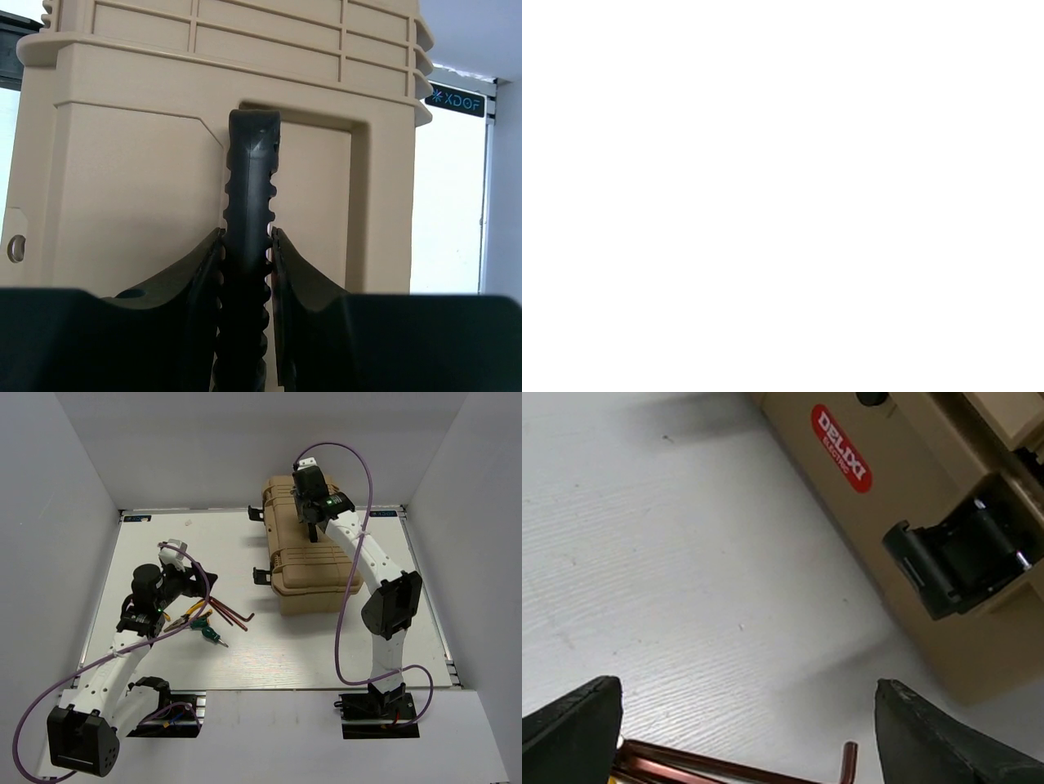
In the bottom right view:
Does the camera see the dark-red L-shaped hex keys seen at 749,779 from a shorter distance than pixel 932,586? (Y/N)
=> N
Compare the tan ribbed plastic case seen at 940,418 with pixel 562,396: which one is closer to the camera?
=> the tan ribbed plastic case seen at 940,418
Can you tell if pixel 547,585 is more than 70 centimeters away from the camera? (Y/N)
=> N
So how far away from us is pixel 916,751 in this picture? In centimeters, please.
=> roughly 10 centimeters
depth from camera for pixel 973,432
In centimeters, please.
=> roughly 28 centimeters
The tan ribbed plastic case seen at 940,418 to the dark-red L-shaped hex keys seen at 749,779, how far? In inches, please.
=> roughly 9 inches
